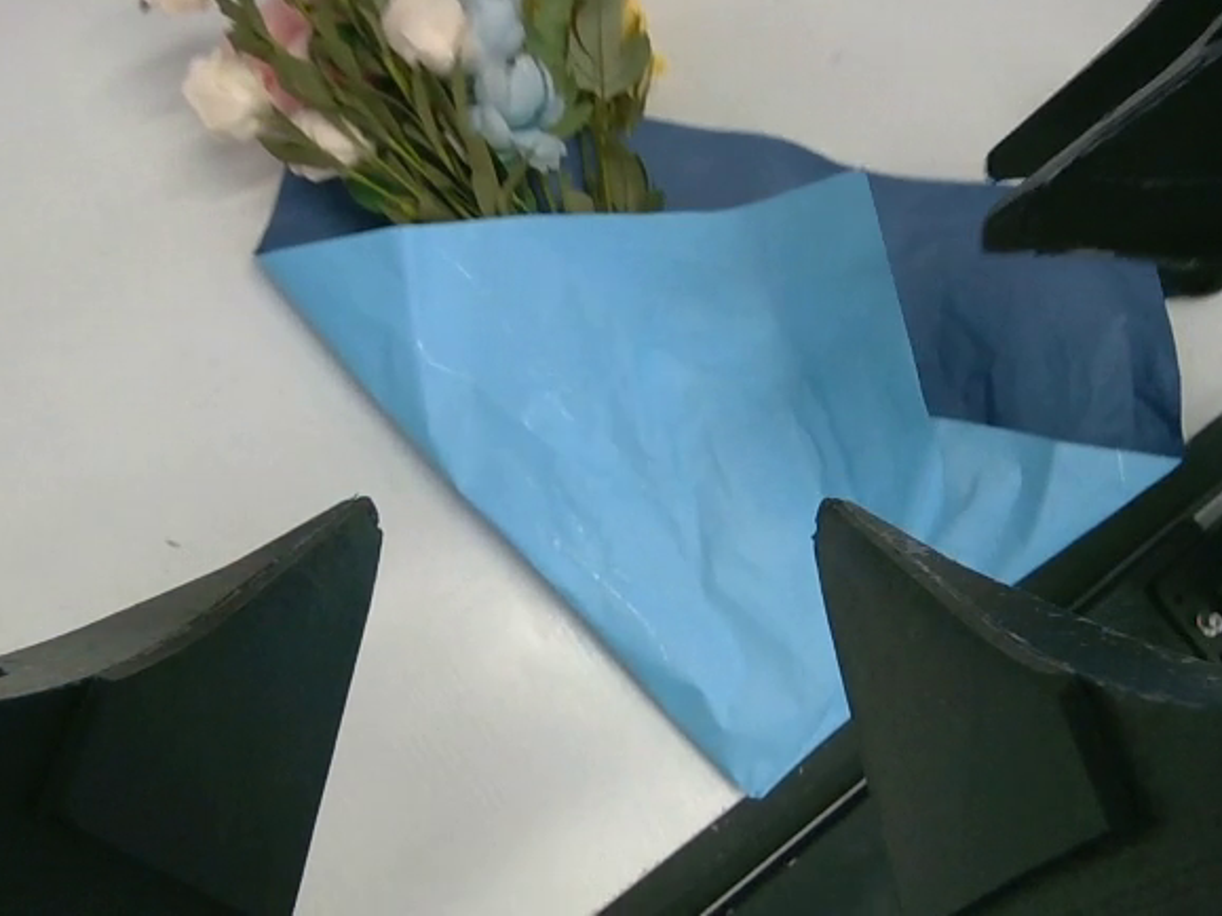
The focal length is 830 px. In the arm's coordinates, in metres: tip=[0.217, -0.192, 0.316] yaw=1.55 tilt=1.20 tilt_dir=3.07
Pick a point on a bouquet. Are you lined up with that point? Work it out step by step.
Bouquet: pixel (437, 55)
Where the gripper would land, going straight down: (521, 631)
Error right in the image ≈ -0.057 m
Error up in the image ≈ 0.280 m
Image right, in the arm's axes = (cos(yaw), sin(yaw)) = (cos(1.55), sin(1.55)) = (0.021, 1.000)
Image up, in the arm's axes = (-sin(yaw), cos(yaw)) = (-1.000, 0.021)
Move = error right × image right + error up × image up = -0.057 × (0.021, 1.000) + 0.280 × (-1.000, 0.021) = (-0.281, -0.051) m
Target = tip + move = (0.217, -0.192) + (-0.281, -0.051) = (-0.064, -0.243) m
Distance to move = √((-0.281)² + (-0.051)²) = 0.286 m
Lined up (within 0.02 m)? 0.286 ≥ 0.02, so no
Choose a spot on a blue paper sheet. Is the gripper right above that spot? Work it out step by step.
Blue paper sheet: pixel (648, 393)
Where the gripper would land, going straight down: (521, 631)
Error right in the image ≈ 0.062 m
Error up in the image ≈ 0.123 m
Image right, in the arm's axes = (cos(yaw), sin(yaw)) = (cos(1.55), sin(1.55)) = (0.021, 1.000)
Image up, in the arm's axes = (-sin(yaw), cos(yaw)) = (-1.000, 0.021)
Move = error right × image right + error up × image up = 0.062 × (0.021, 1.000) + 0.123 × (-1.000, 0.021) = (-0.122, 0.065) m
Target = tip + move = (0.217, -0.192) + (-0.122, 0.065) = (0.095, -0.127) m
Distance to move = √((-0.122)² + 0.065²) = 0.138 m
Lined up (within 0.02 m)? 0.138 ≥ 0.02, so no
